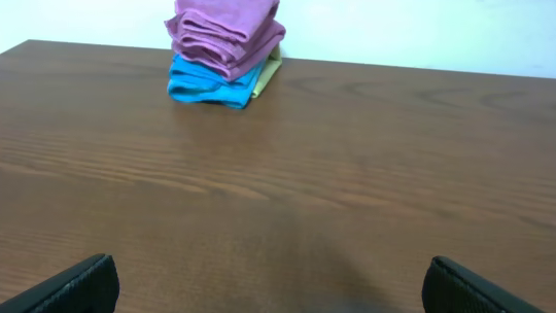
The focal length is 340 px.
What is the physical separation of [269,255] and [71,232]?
176 mm

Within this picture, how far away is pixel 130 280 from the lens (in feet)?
0.841

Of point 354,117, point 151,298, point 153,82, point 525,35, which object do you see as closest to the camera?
point 151,298

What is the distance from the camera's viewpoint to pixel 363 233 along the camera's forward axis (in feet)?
0.995

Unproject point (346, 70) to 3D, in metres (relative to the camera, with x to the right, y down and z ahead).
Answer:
(0.116, -0.146, 0.570)

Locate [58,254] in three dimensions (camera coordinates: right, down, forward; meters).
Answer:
(-0.182, 0.082, 0.270)

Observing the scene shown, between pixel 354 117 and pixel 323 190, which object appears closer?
pixel 323 190

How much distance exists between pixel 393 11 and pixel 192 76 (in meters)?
0.362

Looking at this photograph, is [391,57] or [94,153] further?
[391,57]

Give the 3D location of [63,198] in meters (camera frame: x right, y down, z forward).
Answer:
(-0.210, 0.041, 0.318)

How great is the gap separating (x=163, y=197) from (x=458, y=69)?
55.9 centimetres

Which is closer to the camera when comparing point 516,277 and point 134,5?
point 516,277

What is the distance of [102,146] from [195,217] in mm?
163

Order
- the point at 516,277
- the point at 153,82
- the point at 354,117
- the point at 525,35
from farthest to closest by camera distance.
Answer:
1. the point at 525,35
2. the point at 153,82
3. the point at 354,117
4. the point at 516,277

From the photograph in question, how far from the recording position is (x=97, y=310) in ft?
0.277

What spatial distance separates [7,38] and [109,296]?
2.610 ft

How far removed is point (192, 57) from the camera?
1.409 feet

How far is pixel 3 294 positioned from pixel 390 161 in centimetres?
37.5

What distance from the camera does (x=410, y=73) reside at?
1.876 feet

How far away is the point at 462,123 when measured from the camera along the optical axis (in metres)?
0.454

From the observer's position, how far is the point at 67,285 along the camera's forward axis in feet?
0.238

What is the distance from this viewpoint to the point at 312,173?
0.363 metres

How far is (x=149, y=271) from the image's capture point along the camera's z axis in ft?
0.865
